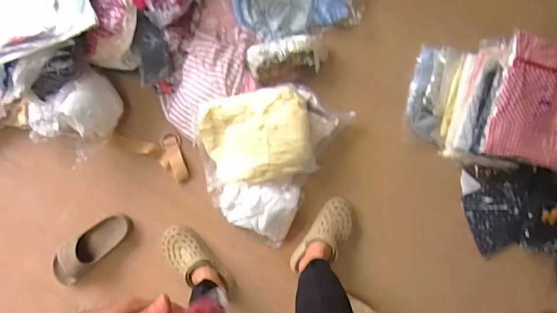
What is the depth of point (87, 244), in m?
1.14
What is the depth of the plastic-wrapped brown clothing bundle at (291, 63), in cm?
115.3
